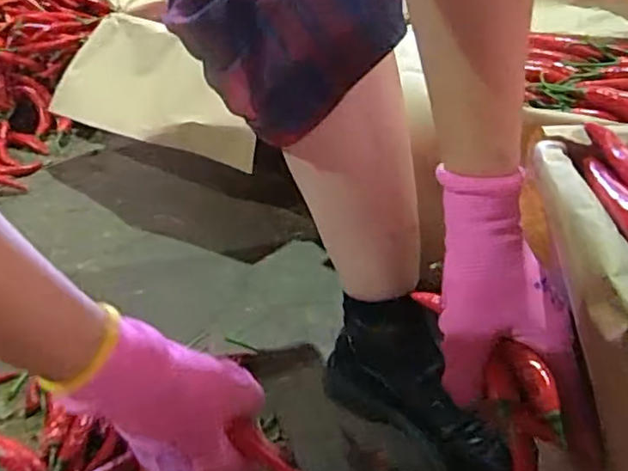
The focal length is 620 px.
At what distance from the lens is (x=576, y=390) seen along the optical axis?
359 millimetres

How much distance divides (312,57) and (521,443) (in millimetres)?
276

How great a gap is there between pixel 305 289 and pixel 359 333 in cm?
21.9

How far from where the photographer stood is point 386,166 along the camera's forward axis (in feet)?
1.629

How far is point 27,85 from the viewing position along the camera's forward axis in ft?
4.023

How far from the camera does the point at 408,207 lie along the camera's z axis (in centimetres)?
52.4

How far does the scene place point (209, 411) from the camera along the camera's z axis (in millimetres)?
398

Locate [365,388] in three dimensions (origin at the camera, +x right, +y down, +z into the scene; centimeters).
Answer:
(5.1, 14.1, 59.3)

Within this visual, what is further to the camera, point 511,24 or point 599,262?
point 511,24

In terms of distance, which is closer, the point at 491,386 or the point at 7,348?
the point at 7,348

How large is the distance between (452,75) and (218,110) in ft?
1.752

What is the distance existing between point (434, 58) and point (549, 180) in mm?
99

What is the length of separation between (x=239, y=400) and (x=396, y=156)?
221 millimetres

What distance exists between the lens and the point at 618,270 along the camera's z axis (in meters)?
0.272

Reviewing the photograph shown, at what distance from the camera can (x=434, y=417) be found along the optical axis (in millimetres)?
558

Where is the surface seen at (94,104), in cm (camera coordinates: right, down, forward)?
(-33.2, -20.7, 100.4)

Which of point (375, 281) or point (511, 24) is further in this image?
point (375, 281)

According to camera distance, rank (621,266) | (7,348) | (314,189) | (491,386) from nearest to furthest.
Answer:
(621,266), (7,348), (491,386), (314,189)

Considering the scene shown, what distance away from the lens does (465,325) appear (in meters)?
0.363

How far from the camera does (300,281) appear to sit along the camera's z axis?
32.10 inches

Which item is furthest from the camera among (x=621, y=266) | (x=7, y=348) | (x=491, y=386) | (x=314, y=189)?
(x=314, y=189)

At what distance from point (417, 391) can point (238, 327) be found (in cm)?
27.4

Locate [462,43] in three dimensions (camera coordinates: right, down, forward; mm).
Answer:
(85, -109, 338)
